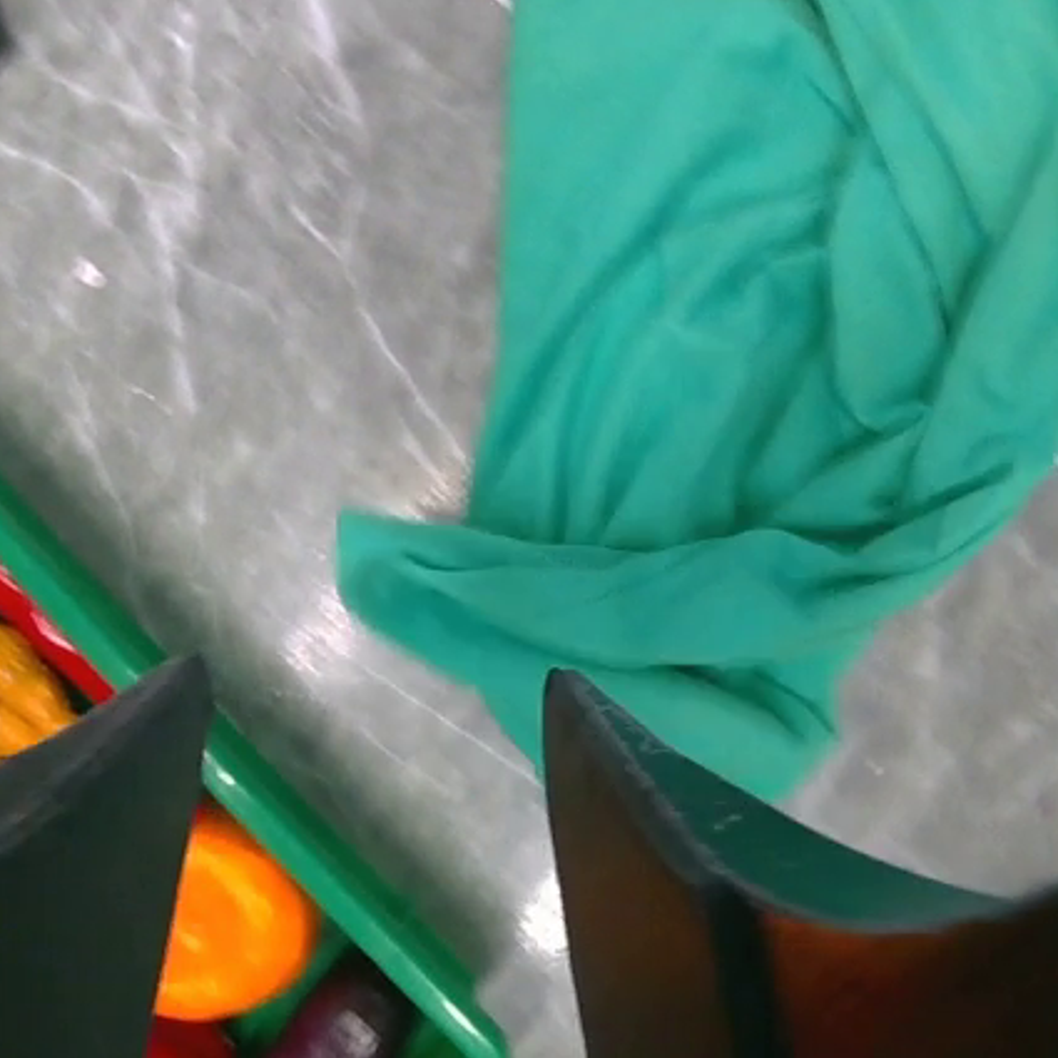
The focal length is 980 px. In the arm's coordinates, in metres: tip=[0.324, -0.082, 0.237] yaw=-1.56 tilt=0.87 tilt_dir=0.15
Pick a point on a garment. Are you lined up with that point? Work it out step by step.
Garment: at (845, 217)
Where the gripper would land if lowered straight down: (485, 610)
Error right in the picture: about 0.114 m
Error up in the picture: about 0.130 m
Picture right, in the arm's axes = (cos(yaw), sin(yaw)) = (cos(-1.56), sin(-1.56)) = (0.011, -1.000)
Picture up, in the arm's axes = (-sin(yaw), cos(yaw)) = (1.000, 0.011)
Move = error right * picture right + error up * picture up = 0.114 * (0.011, -1.000) + 0.130 * (1.000, 0.011) = (0.131, -0.113) m
Target = tip + move = (0.324, -0.082) + (0.131, -0.113) = (0.455, -0.195) m
Length of the move = sqrt(0.131^2 + (-0.113)^2) = 0.173 m
Lined up (within 0.02 m)? 0.173 >= 0.02, so no
